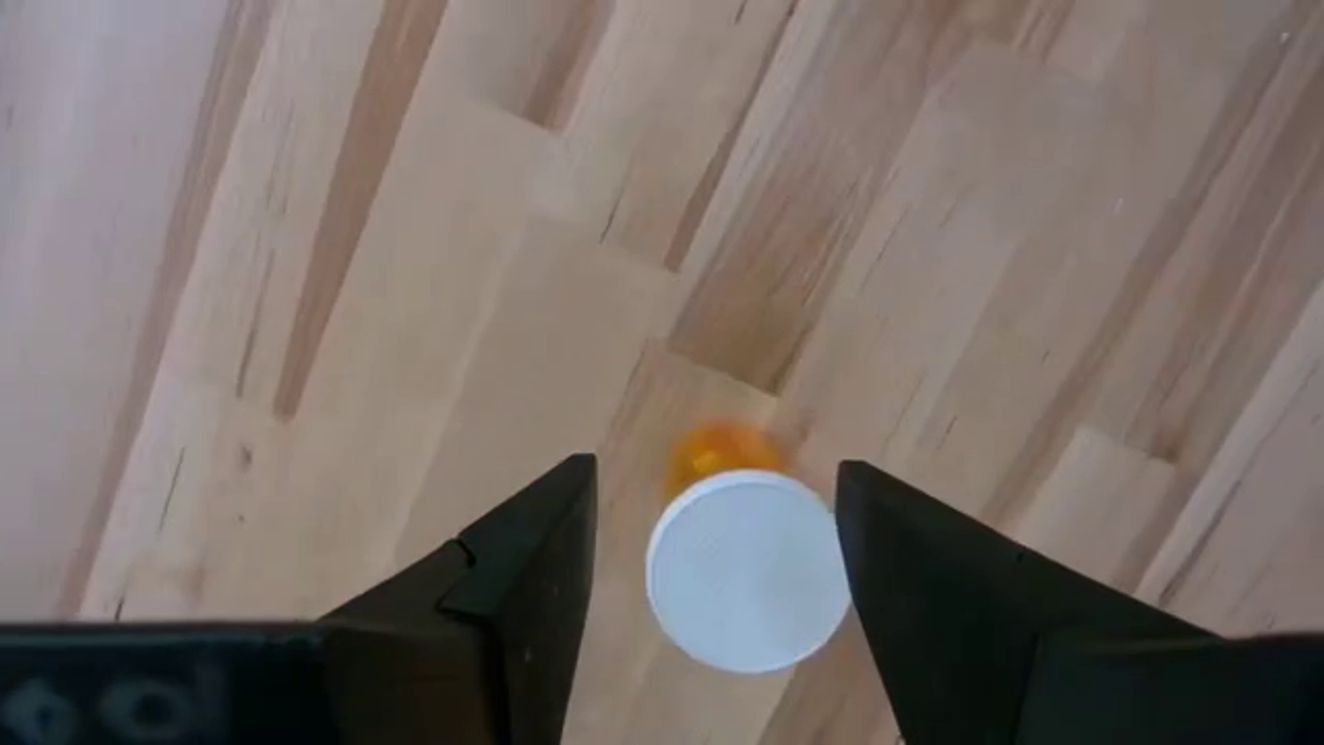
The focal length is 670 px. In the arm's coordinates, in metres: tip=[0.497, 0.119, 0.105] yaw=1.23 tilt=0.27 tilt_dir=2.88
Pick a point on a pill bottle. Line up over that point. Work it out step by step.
Pill bottle: at (747, 563)
Going straight down, the gripper lands at: (707, 414)
Gap right in the image ≈ 0.006 m
Gap up in the image ≈ -0.024 m
Image right, in the arm's axes = (cos(yaw), sin(yaw)) = (cos(1.23), sin(1.23)) = (0.334, 0.942)
Image up, in the arm's axes = (-sin(yaw), cos(yaw)) = (-0.942, 0.334)
Move = gap right · image right + gap up · image up = 0.006 · (0.334, 0.942) + (-0.024) · (-0.942, 0.334) = (0.025, -0.002) m
Goal = tip + move = (0.497, 0.119) + (0.025, -0.002) = (0.522, 0.117) m
Length of the move = √(0.025² + (-0.002)²) = 0.025 m
Already lined up (within 0.02 m)? 0.025 ≥ 0.02, so no
